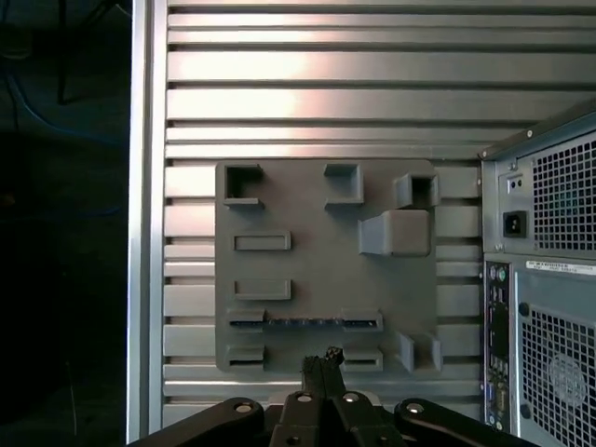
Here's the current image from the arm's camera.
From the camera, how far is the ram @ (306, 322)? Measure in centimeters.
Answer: 35.4
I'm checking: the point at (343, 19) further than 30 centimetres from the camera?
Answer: yes
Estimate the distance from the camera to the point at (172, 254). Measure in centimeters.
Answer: 37.1
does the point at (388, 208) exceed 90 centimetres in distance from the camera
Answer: no
